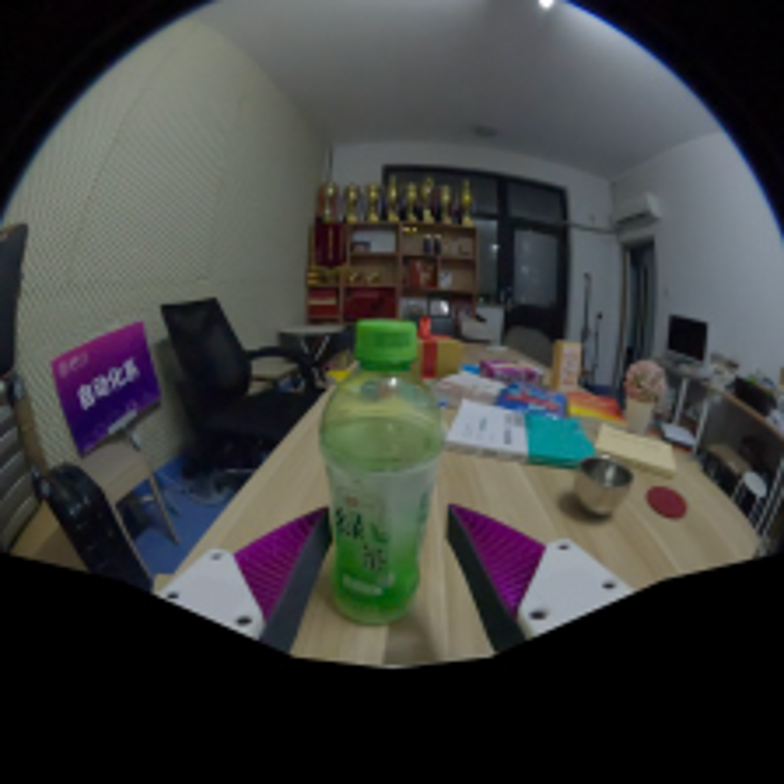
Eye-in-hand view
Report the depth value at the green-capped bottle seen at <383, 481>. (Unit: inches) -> 5.5 inches
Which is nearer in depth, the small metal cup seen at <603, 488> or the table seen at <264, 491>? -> the small metal cup
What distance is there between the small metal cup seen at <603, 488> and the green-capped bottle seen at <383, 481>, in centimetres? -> 27.6 centimetres
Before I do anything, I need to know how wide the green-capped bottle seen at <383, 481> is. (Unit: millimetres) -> 55 millimetres
